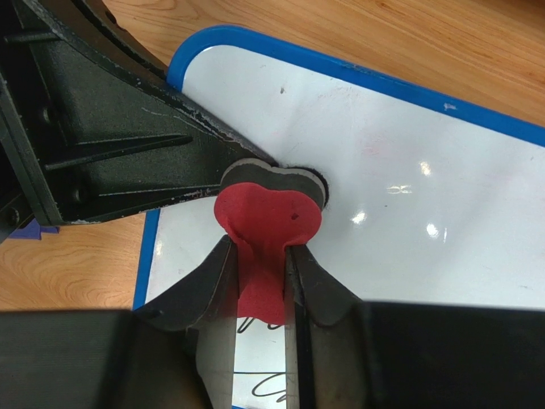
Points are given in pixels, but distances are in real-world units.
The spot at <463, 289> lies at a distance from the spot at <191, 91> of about 0.146 m.
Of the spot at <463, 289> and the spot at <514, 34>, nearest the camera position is the spot at <463, 289>.
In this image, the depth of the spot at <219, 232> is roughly 0.161 m.
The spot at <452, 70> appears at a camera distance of 0.263 m.
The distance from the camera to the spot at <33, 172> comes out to 0.118 m.
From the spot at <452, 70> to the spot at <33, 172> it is 0.267 m.
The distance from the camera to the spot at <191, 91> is 0.127 m.
